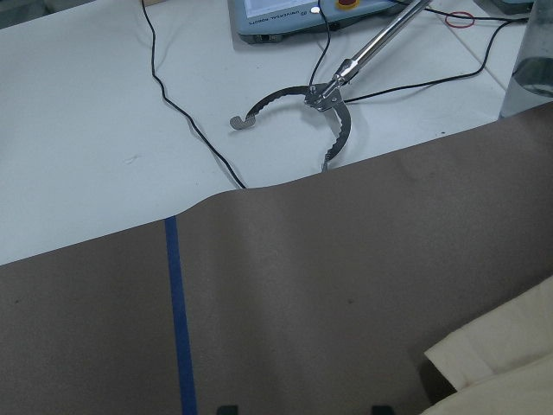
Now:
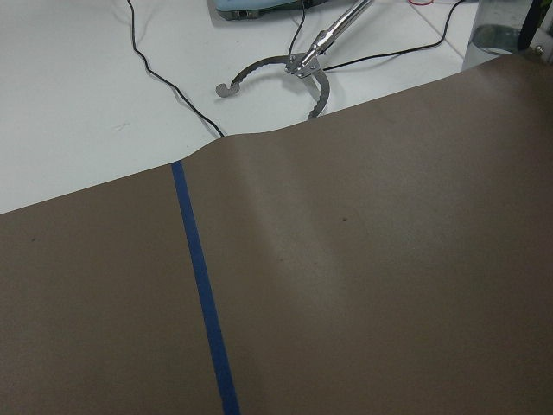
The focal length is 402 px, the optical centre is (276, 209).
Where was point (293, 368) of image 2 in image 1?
out of view
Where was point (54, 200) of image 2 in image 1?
[43, 255]
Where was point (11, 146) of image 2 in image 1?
[24, 176]
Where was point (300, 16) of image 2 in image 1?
[325, 40]
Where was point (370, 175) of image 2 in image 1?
[383, 247]
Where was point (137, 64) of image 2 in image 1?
[154, 91]
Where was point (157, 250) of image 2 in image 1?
[140, 323]
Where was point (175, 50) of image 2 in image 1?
[193, 76]
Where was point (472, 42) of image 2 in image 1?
[515, 76]
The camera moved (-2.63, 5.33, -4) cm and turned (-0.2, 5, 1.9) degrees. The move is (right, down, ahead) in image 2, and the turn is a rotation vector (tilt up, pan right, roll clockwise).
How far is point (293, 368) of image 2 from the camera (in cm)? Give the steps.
Match in image 1: out of view, so can't triangulate
Estimated depth ≈ 26.3 cm
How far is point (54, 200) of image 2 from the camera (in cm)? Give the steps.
Match in image 1: (43, 255)
Lens distortion: small
With the camera's turn undone = (43, 255) rotated by (0.2, -5, -1.9) degrees = (-5, 265)
Shift in y = 265 - 200 = 65 px
Pixels from centre = 265 - 209 = 56 px
Depth = (focal length · move down - pixels from centre · move ahead) / shift = (402 · 5.33 - 56 · (-4)) / 65 = (2142.66 - (-224)) / 65 = 2366.66 / 65 = 36.4 cm
